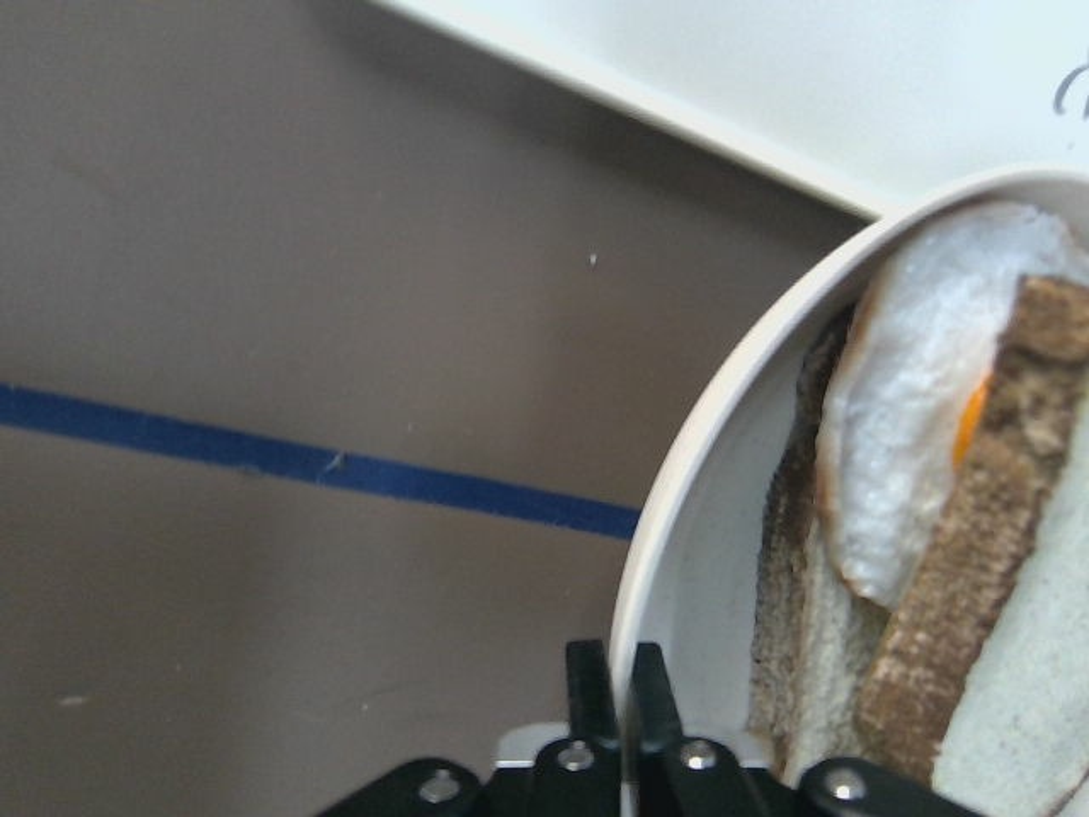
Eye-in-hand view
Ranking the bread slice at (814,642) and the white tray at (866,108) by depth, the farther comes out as the white tray.
